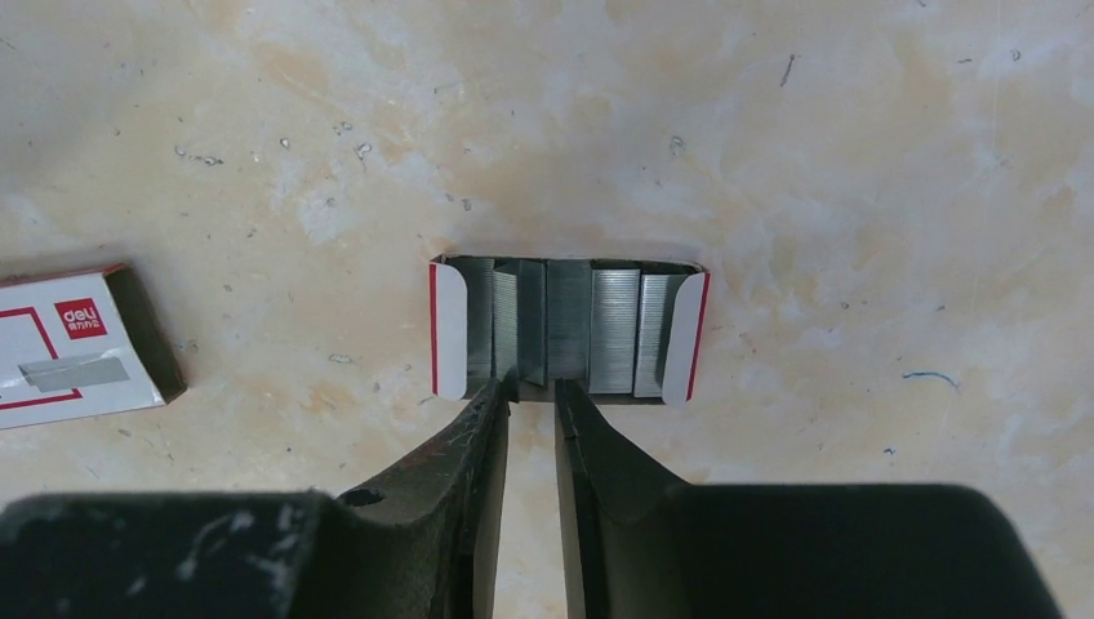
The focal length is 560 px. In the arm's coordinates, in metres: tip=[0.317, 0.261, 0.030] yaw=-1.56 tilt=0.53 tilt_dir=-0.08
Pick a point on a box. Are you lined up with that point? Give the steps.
Box: pixel (89, 364)
Spot straight below the gripper: (531, 375)
Error right in the picture: about -0.115 m
Error up in the picture: about 0.007 m
Picture right, in the arm's axes = (cos(yaw), sin(yaw)) = (cos(-1.56), sin(-1.56)) = (0.011, -1.000)
Picture up, in the arm's axes = (-sin(yaw), cos(yaw)) = (1.000, 0.011)
Move = error right * picture right + error up * picture up = -0.115 * (0.011, -1.000) + 0.007 * (1.000, 0.011) = (0.006, 0.115) m
Target = tip + move = (0.317, 0.261) + (0.006, 0.115) = (0.323, 0.376) m
Length of the move = sqrt(0.006^2 + 0.115^2) = 0.115 m
Lined up (within 0.02 m)? 0.115 >= 0.02, so no
